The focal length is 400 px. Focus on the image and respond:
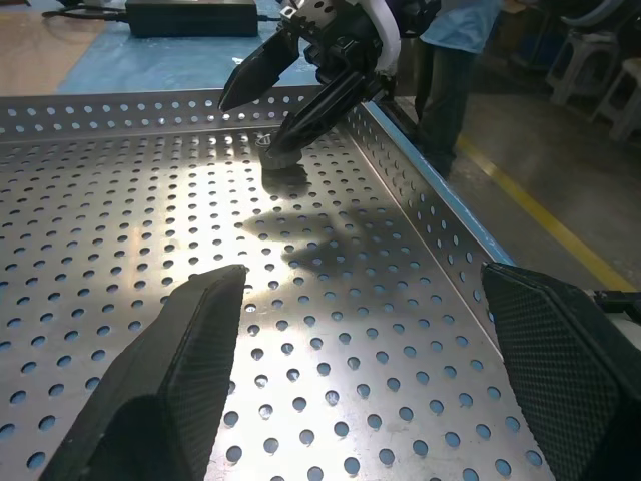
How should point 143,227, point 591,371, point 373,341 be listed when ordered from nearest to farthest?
point 591,371, point 373,341, point 143,227

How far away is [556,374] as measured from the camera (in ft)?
0.24

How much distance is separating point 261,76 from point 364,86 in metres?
0.08

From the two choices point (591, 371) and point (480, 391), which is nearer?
point (591, 371)

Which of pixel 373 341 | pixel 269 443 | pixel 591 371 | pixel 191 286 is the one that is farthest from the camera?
pixel 373 341

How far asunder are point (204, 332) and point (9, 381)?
0.16 m

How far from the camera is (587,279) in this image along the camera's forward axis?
124.4cm

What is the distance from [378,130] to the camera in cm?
32.7

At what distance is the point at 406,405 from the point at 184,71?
0.47m

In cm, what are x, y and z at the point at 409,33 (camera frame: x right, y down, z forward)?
(6.0, -14.4, 26.3)

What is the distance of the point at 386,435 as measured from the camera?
0.16m

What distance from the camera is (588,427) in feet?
0.21

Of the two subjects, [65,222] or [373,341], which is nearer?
[373,341]

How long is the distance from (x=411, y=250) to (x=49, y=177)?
0.915 feet

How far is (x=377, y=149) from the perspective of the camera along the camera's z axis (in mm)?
329

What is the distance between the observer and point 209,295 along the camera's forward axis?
81 millimetres

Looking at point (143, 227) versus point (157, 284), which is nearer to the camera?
point (157, 284)

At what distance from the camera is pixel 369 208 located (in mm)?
291

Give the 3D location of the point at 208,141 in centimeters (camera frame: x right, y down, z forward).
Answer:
(-10.2, -9.5, 35.9)

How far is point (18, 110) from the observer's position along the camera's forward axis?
0.33 metres

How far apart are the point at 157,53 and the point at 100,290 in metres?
0.45

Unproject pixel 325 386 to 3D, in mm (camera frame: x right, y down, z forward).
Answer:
(2, 65, 180)

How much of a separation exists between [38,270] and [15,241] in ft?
0.12
